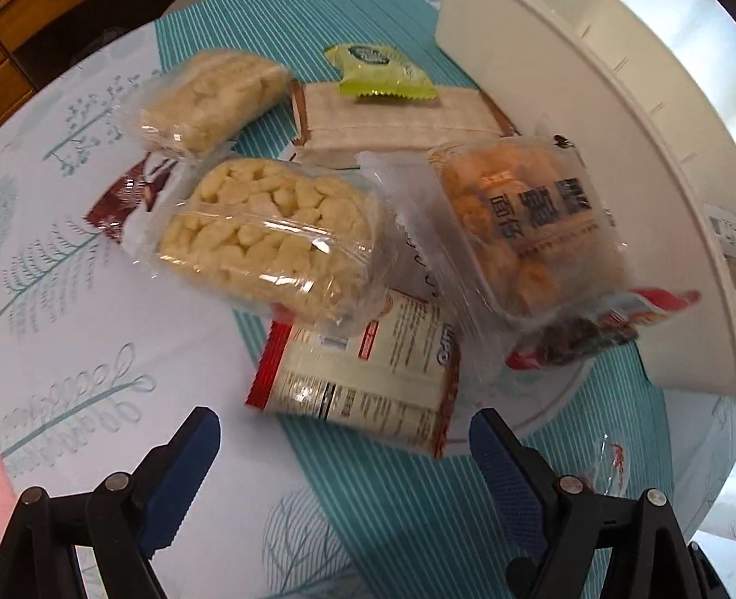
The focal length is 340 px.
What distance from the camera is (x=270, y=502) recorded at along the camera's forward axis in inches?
5.16

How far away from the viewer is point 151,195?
0.136 metres

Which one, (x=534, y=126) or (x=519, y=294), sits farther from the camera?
(x=534, y=126)

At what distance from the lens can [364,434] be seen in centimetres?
14.4

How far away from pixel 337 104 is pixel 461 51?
108mm

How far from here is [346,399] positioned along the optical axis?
13.1 centimetres

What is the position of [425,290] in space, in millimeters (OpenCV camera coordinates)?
(24, -4, 143)

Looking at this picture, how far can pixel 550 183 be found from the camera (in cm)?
13.1

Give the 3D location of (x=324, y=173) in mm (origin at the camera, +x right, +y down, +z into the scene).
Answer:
(-18, -54, 138)

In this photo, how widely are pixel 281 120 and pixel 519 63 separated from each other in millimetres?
143

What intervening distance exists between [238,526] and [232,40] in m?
0.308

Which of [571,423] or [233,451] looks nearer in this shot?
[233,451]

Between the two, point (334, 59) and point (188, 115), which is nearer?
point (188, 115)

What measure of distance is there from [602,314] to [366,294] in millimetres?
96

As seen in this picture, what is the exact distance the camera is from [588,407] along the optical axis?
0.161m

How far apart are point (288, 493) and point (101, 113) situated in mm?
272

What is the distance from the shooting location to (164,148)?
12.7cm

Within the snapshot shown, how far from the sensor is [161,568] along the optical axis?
11.2cm

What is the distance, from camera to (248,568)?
0.397 feet

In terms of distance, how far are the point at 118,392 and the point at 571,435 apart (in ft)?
0.792

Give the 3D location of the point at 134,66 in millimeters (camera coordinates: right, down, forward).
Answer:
(-174, -186, 172)
